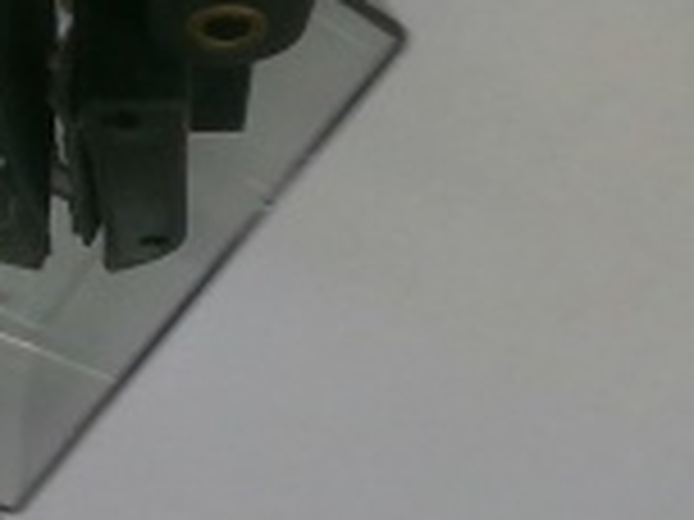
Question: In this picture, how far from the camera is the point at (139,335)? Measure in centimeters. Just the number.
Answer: 17.8

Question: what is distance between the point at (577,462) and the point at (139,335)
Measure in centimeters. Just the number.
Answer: 15.5

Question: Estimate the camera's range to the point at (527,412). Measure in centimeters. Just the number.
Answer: 27.3

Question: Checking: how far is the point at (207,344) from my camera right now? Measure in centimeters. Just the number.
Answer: 23.7

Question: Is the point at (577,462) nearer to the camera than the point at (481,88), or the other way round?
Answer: point at (481,88)

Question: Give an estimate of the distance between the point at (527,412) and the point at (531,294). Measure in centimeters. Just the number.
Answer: 4.0

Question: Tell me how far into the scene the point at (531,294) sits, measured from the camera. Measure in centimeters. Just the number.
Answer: 24.9

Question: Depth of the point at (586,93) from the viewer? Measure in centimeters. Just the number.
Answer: 21.9

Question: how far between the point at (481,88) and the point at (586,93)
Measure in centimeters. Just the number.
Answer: 2.3

